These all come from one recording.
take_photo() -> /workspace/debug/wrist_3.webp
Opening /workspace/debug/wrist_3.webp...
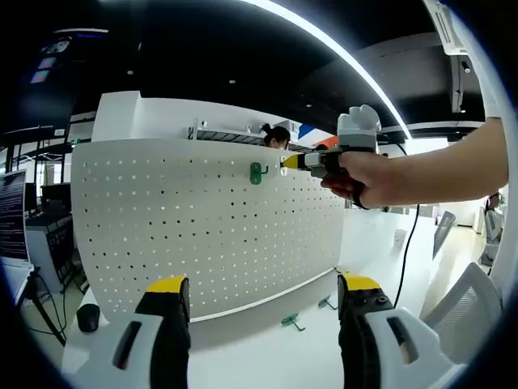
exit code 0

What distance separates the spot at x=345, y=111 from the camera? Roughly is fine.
Looking through the camera, the spot at x=345, y=111 is about 323 cm away.
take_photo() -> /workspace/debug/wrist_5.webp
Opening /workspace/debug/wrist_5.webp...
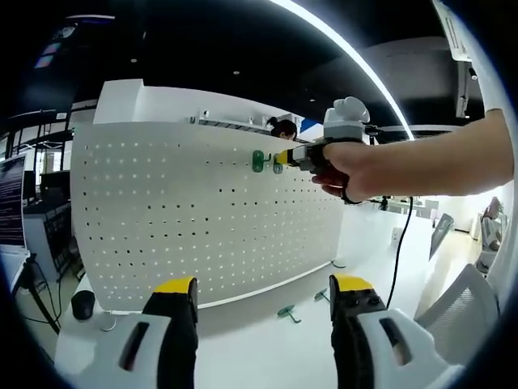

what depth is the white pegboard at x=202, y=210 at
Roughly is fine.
From where the picture was taken, the white pegboard at x=202, y=210 is about 29 cm away.
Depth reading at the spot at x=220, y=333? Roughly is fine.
The estimated depth of the spot at x=220, y=333 from the camera is 24 cm.
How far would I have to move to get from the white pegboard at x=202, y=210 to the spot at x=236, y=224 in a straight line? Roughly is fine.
The white pegboard at x=202, y=210 and the spot at x=236, y=224 are 7 cm apart.
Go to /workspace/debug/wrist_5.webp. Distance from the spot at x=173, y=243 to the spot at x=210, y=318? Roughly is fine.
A straight line from the spot at x=210, y=318 to the spot at x=173, y=243 would be 18 cm long.
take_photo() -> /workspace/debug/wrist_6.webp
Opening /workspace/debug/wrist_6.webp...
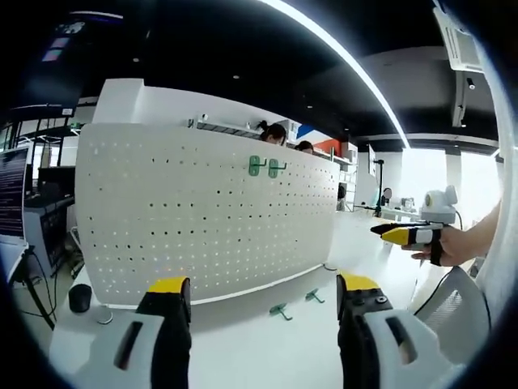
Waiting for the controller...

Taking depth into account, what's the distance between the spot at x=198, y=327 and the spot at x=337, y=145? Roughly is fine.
The segment joining the spot at x=198, y=327 and the spot at x=337, y=145 has a length of 510 cm.
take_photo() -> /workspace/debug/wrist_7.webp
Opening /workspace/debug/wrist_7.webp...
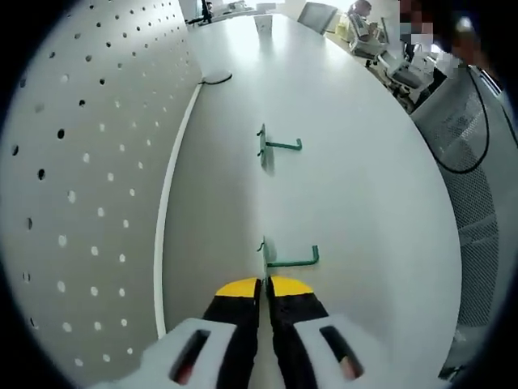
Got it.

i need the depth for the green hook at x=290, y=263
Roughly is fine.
The distance from the camera to the green hook at x=290, y=263 is 12 cm.
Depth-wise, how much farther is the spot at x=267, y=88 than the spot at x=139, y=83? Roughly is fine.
Depth-wise, the spot at x=267, y=88 exceeds the spot at x=139, y=83 by 12 cm.
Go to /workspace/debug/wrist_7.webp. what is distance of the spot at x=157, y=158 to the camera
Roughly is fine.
The depth of the spot at x=157, y=158 is 14 cm.
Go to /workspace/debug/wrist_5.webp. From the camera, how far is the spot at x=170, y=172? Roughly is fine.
The camera's distance to the spot at x=170, y=172 comes out to 25 cm.
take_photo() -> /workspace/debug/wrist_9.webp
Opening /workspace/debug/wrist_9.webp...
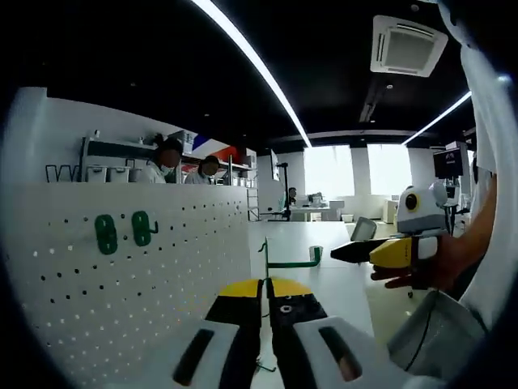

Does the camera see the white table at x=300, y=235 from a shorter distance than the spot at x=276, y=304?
no
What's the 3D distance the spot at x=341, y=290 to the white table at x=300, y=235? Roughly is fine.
The white table at x=300, y=235 lies at a distance from the spot at x=341, y=290 of about 84 cm.
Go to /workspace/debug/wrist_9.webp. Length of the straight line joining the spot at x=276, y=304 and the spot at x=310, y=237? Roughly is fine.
As the crow flies, the spot at x=276, y=304 to the spot at x=310, y=237 is 127 cm.
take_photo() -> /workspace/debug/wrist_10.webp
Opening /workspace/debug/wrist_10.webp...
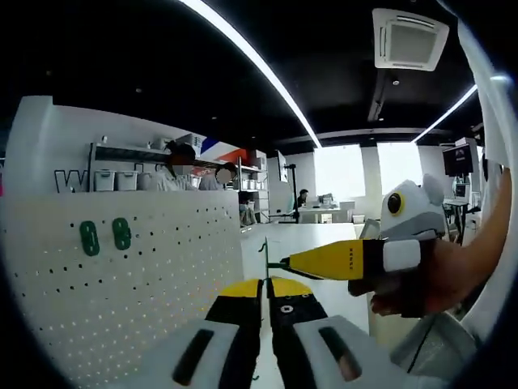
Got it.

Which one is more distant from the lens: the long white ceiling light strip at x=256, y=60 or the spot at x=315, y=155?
Checking the long white ceiling light strip at x=256, y=60 against the spot at x=315, y=155, the farther from the camera turns out to be the spot at x=315, y=155.
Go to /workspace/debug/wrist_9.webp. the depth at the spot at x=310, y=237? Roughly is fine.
The spot at x=310, y=237 lies at roughly 126 cm from the camera.
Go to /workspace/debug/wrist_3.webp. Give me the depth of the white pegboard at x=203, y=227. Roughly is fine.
The picture puts the white pegboard at x=203, y=227 at a depth of 29 cm.
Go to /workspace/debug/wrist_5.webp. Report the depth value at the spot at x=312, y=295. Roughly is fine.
The camera sees the spot at x=312, y=295 at a depth of 37 cm.
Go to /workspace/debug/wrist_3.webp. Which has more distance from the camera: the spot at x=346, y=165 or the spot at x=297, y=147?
Ranking the spot at x=297, y=147 and the spot at x=346, y=165 by depth, the farther comes out as the spot at x=297, y=147.
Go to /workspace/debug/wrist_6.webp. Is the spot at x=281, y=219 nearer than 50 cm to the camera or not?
yes
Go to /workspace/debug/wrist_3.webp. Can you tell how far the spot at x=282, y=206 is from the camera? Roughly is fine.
From the lens, the spot at x=282, y=206 is about 39 cm away.
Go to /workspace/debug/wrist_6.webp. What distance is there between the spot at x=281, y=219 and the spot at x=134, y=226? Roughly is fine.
The real-world distance between the spot at x=281, y=219 and the spot at x=134, y=226 is approximately 33 cm.
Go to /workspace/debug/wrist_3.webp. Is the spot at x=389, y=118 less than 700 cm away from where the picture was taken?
yes
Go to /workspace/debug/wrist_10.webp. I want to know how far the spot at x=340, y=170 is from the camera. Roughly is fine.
Relative to the camera, the spot at x=340, y=170 sits at a depth of 508 cm.
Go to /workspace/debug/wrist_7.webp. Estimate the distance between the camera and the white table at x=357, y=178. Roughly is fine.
From the lens, the white table at x=357, y=178 is about 15 cm away.
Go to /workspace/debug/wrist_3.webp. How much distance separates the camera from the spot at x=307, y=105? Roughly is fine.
Relative to the camera, the spot at x=307, y=105 sits at a depth of 304 cm.
